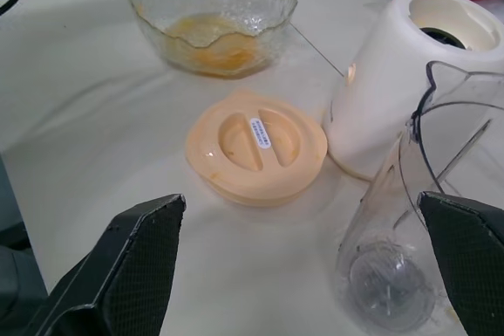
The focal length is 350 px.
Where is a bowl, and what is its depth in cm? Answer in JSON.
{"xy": [211, 14], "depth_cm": 44.9}
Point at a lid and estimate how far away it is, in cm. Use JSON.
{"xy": [257, 154], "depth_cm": 32.3}
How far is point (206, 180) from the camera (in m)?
0.32
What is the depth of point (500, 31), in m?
0.28
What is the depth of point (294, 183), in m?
0.31
